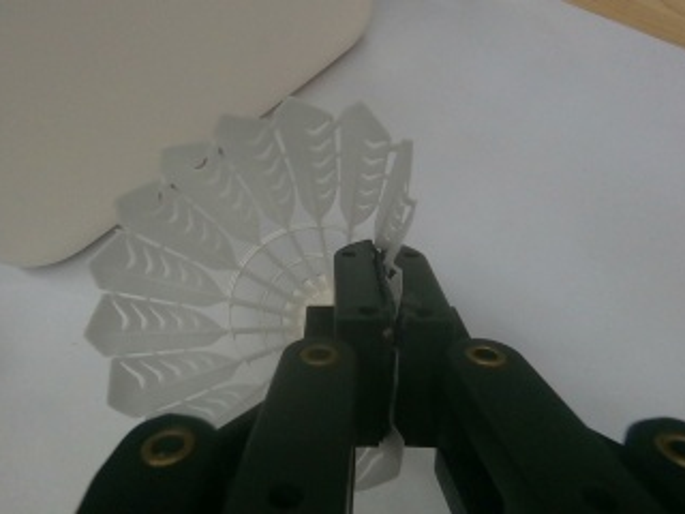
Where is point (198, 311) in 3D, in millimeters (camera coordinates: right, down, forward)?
(-51, 19, 163)

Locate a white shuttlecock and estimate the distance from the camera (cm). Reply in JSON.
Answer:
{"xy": [240, 290], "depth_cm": 17.0}

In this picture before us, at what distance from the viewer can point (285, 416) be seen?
60mm

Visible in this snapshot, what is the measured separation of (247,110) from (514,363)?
0.193 m

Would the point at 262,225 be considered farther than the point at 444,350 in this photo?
Yes

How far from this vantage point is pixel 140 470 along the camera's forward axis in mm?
54

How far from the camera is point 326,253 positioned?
6.81 inches

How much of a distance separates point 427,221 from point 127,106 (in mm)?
135

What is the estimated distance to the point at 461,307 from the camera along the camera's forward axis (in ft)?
0.650

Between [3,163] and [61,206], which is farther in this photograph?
[61,206]

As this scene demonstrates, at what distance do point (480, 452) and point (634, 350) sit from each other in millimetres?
164

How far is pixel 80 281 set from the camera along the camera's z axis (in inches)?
8.03

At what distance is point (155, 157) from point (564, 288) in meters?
0.186

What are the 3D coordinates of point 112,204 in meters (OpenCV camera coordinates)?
(-0.100, -0.023, 0.198)

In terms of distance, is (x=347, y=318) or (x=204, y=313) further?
(x=204, y=313)

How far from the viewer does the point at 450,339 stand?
3.13 inches

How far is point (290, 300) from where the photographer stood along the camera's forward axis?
174mm

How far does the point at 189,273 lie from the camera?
0.161m
